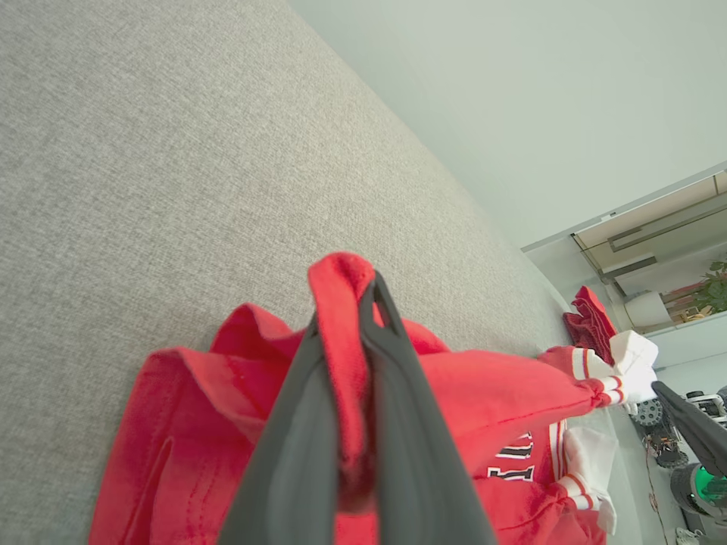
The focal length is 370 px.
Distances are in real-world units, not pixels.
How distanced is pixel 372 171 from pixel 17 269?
0.229 m

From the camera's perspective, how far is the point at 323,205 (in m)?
0.226

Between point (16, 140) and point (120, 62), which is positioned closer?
point (16, 140)

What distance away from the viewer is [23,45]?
0.130m

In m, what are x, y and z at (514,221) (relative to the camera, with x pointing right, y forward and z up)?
(0.365, 0.907, 0.123)

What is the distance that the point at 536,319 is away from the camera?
468 mm

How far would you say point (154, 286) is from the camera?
140mm

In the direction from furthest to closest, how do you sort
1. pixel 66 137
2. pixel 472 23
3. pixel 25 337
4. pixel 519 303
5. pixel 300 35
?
pixel 472 23, pixel 519 303, pixel 300 35, pixel 66 137, pixel 25 337

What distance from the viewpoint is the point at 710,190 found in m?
2.954

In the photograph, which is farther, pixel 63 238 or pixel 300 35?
pixel 300 35

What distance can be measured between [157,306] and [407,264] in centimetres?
17.7

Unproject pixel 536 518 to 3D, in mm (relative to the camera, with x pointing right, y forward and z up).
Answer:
(132, 286, -188)

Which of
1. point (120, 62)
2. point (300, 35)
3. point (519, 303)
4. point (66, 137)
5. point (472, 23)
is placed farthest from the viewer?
point (472, 23)

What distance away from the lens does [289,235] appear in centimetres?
19.7

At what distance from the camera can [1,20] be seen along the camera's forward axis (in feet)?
0.416

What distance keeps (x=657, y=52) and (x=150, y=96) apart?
2.473 ft

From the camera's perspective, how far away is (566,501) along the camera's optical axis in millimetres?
305

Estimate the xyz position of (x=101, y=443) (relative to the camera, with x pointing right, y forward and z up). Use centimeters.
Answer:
(-8.7, 11.7, -5.7)

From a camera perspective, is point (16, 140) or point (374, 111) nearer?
point (16, 140)

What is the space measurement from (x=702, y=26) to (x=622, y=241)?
3.396 m

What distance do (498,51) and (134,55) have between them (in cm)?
59.1

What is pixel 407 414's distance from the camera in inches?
2.67

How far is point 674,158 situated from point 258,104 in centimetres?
87.1
